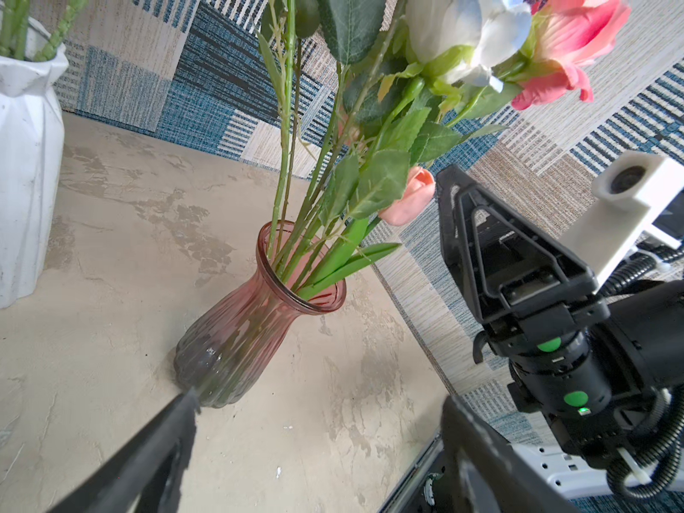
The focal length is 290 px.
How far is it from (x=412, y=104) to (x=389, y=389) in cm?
52.3

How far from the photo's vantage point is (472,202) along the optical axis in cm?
18.1

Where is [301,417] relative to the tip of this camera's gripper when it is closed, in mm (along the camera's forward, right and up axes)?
(320, -52, -168)

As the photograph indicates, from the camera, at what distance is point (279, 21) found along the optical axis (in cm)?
17.4

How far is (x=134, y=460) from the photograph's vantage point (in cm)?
6.2

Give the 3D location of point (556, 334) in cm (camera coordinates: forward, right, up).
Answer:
(19.1, 13.2, -4.4)

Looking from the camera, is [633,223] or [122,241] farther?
[122,241]

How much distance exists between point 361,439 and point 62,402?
0.391 meters

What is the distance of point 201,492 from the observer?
0.289m

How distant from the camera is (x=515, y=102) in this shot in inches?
10.31

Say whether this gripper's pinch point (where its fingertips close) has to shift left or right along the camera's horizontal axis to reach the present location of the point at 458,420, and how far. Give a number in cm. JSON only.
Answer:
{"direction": "right", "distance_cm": 4.3}

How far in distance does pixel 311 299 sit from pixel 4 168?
244mm

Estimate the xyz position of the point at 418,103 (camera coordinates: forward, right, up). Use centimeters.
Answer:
(19.5, 5.0, 9.6)

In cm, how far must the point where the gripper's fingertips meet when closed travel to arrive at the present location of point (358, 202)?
13.8

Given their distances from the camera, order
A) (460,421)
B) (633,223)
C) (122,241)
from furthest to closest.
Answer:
(122,241)
(633,223)
(460,421)

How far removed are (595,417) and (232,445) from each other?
35.0 centimetres

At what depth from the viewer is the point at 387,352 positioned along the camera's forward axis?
65.6cm

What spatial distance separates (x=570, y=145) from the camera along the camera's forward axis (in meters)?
0.637

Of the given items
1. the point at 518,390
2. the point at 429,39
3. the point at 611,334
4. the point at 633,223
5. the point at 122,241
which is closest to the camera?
the point at 429,39

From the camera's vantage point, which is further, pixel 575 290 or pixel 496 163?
pixel 496 163

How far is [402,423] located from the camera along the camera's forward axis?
55.6 centimetres

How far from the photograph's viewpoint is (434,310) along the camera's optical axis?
0.815 meters

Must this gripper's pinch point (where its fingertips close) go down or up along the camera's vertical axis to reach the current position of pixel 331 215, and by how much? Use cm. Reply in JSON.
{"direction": "up", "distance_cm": 7.7}

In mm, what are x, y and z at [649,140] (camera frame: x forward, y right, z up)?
(572, 562, 201)

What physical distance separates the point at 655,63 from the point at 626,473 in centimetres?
67.5

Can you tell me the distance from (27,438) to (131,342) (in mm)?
108

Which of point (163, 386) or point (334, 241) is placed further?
point (163, 386)
